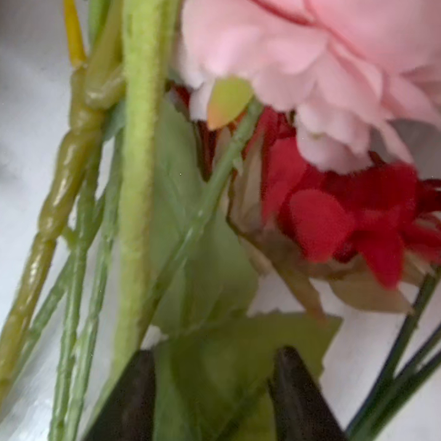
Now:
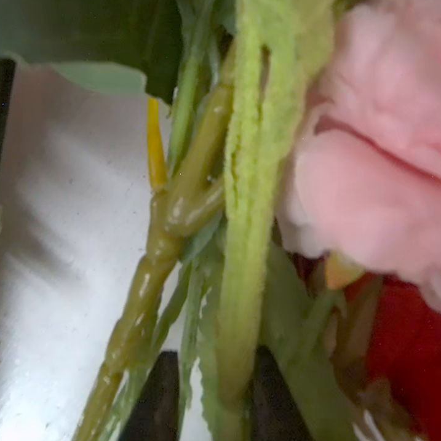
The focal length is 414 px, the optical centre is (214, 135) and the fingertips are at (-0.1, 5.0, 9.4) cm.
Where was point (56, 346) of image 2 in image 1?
out of view
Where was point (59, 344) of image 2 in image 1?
out of view
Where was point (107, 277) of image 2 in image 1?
[42, 173]
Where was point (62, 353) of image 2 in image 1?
[1, 246]
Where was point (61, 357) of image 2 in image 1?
[0, 249]
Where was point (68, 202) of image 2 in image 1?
[3, 108]
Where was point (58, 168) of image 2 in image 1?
out of view
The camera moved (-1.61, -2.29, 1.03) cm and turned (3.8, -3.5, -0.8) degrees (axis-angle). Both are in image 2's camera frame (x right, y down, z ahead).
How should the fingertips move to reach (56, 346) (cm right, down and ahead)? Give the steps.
In image 1: out of view, so can't triangulate
Depth by eye ≈ 14.0 cm
Right of the camera ≈ -5.3 cm
Down from the camera ≈ 6.7 cm
Offset = (right, down, depth) − fingertips = (-5.3, 6.7, 14.0) − (-0.1, 5.0, 9.4) = (-5.2, 1.7, 4.6) cm
Between the fingers? no
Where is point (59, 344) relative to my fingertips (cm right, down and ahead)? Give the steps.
In image 1: out of view, so can't triangulate
Depth by eye ≈ 14.0 cm
Right of the camera ≈ -5.2 cm
Down from the camera ≈ 6.6 cm
Offset = (right, down, depth) − fingertips = (-5.2, 6.6, 14.0) − (-0.1, 5.0, 9.4) = (-5.1, 1.6, 4.6) cm
Between the fingers? no
